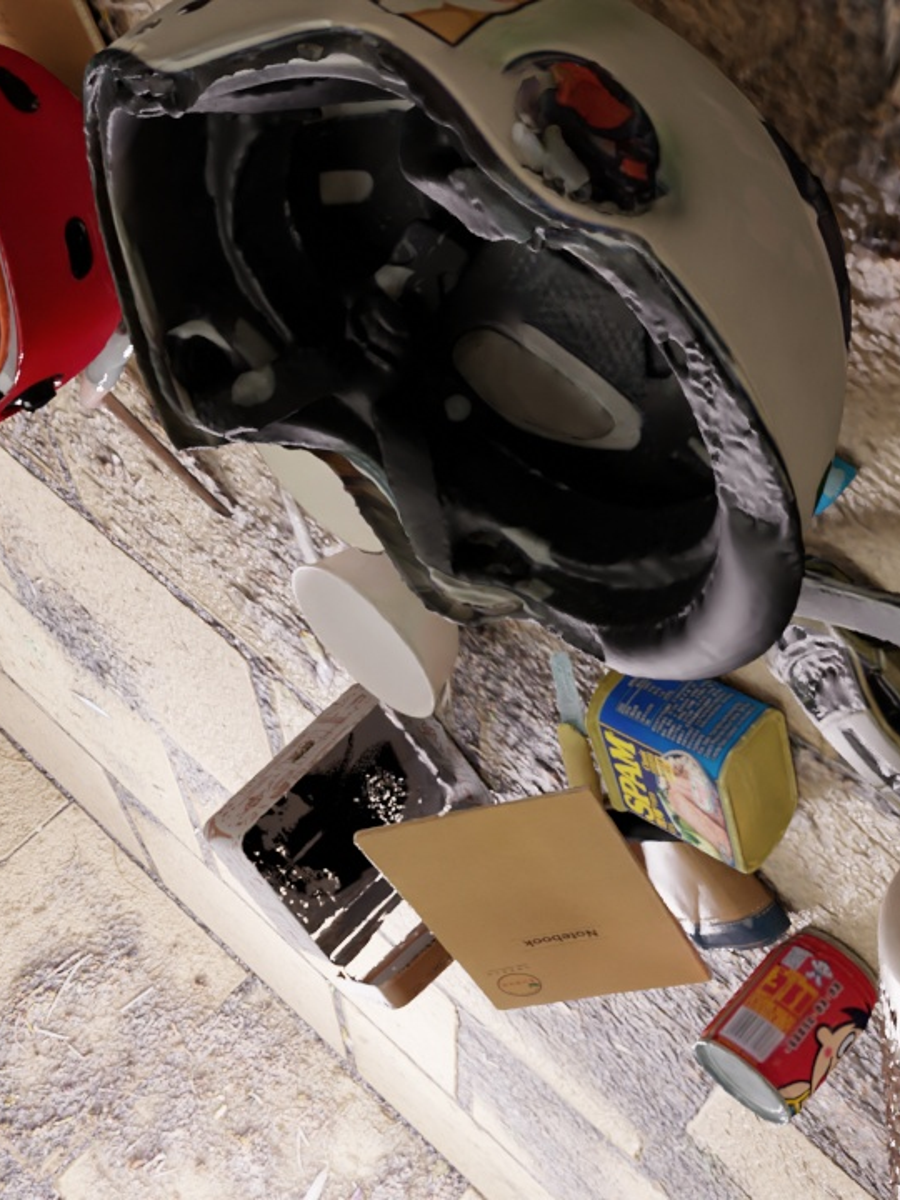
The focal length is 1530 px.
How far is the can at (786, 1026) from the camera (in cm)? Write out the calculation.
Edges: (851, 948), (731, 1094)
True size ~ 10.7 cm
Apparent size = sqrt((851 - 731)**2 + (1094 - 948)**2) = 189 px
Depth = focal length * true size / apparent size = 1530 * 10.7 / 189 = 86.6 cm
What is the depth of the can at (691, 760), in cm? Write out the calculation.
Edges: (587, 705), (796, 810)
True size ~ 11.8 cm
Apparent size = sqrt((796 - 587)**2 + (810 - 705)**2) = 234 px
Depth = focal length * true size / apparent size = 1530 * 11.8 / 234 = 77.2 cm
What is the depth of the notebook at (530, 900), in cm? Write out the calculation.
Edges: (356, 837), (707, 978)
True size ~ 22.7 cm
Apparent size = sqrt((707 - 356)**2 + (978 - 837)**2) = 378 px
Depth = focal length * true size / apparent size = 1530 * 22.7 / 378 = 91.9 cm
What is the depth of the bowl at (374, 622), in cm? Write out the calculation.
Edges: (295, 569), (437, 709)
True size ~ 12.0 cm
Apparent size = sqrt((437 - 295)**2 + (709 - 569)**2) = 199 px
Depth = focal length * true size / apparent size = 1530 * 12.0 / 199 = 92.3 cm
